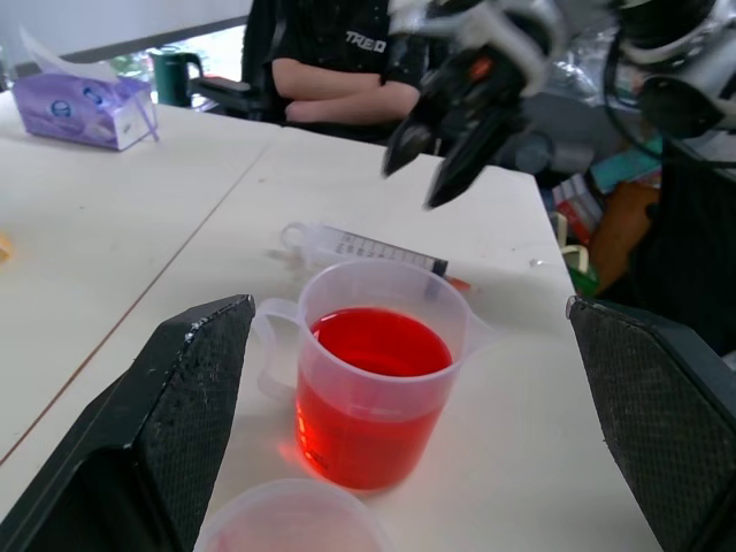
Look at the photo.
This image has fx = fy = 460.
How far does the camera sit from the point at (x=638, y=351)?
75 mm.
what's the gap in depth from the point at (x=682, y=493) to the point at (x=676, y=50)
233 mm.
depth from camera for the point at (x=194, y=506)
71 mm.
